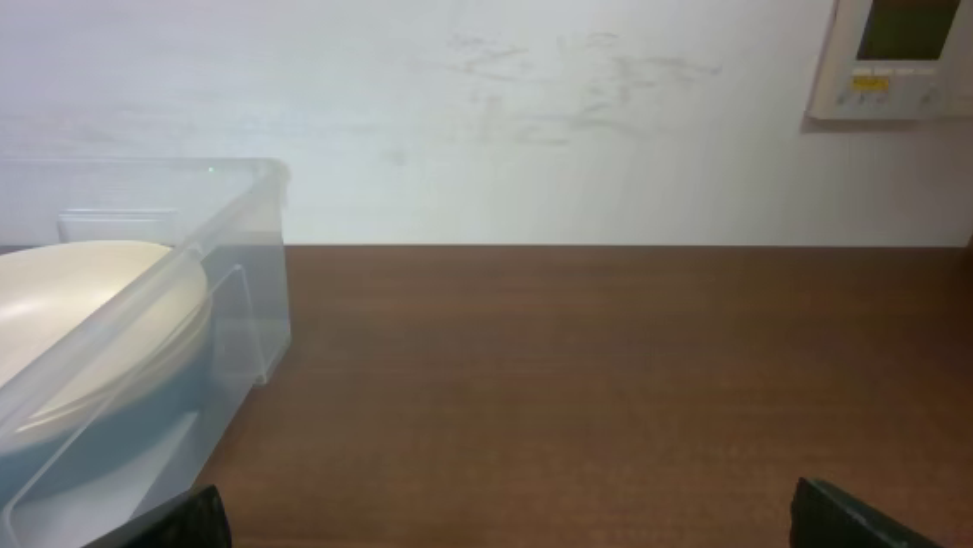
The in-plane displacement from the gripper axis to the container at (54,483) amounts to 17.8 cm to the left and 8.5 cm down.
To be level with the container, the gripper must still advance 10.1 cm.
